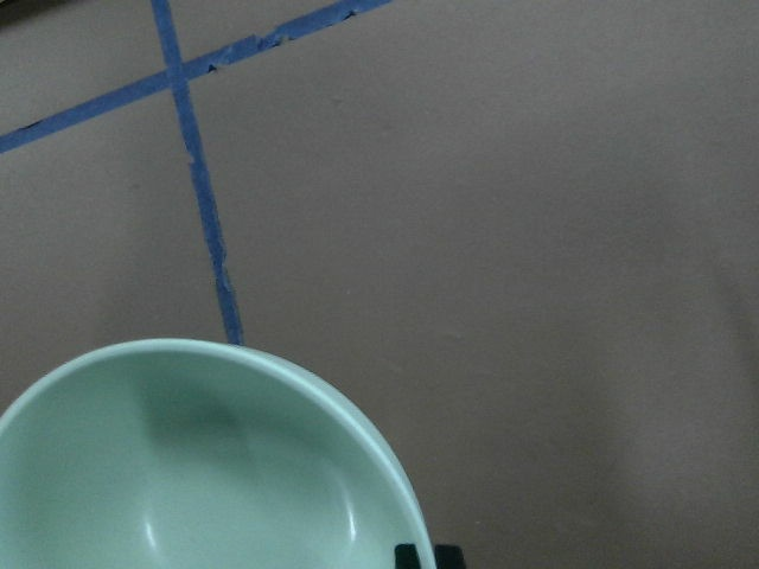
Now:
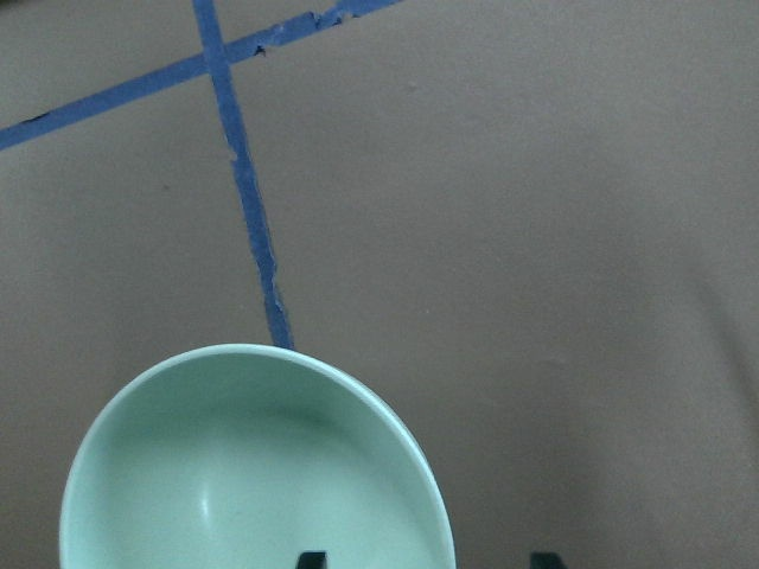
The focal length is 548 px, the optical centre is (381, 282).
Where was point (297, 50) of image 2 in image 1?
[243, 68]
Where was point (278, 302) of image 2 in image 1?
[226, 284]
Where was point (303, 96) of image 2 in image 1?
[247, 108]
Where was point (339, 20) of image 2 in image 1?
[278, 42]
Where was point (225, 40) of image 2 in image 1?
[184, 60]
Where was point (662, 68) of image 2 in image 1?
[546, 83]
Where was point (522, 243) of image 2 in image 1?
[427, 235]
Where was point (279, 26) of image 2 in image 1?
[228, 47]
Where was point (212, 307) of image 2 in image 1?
[173, 288]
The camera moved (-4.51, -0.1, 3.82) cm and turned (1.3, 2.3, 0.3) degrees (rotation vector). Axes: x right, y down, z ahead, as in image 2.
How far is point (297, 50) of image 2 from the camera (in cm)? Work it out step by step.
Match in image 1: (243, 68)
Lens distortion: small
With the camera's turn undone = (243, 68) rotated by (-1.3, -2.3, -0.3) degrees = (220, 81)
Shift in x = 220 - 297 = -77 px
Pixels from centre = 220 - 381 = -161 px
Depth = (focal length * move right - pixels from centre * move ahead) / shift = (548 * (-4.51) - (-161) * 3.82) / (-77) = (-2471.48 - (-615.02)) / (-77) = -1856.46 / (-77) = 24.1 cm
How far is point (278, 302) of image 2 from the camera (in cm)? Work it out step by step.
Match in image 1: (226, 284)
Lens distortion: small
With the camera's turn undone = (226, 284) rotated by (-1.3, -2.3, -0.3) degrees = (202, 297)
Shift in x = 202 - 278 = -76 px
Pixels from centre = 202 - 381 = -179 px
Depth = (focal length * move right - pixels from centre * move ahead) / shift = (548 * (-4.51) - (-179) * 3.82) / (-76) = (-2471.48 - (-683.78)) / (-76) = -1787.7 / (-76) = 23.5 cm
